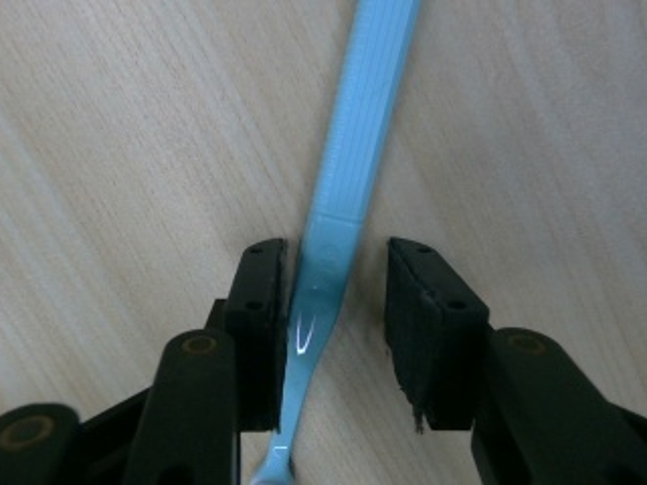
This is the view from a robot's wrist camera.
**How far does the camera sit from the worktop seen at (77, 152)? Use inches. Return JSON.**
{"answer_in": 4.1}

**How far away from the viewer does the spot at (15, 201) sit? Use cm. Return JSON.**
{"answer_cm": 10.8}

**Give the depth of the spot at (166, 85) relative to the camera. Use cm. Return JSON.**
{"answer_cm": 10.0}

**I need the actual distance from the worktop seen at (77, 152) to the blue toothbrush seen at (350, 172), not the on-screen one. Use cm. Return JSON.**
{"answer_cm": 6.7}

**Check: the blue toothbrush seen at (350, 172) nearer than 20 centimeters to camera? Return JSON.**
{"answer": true}

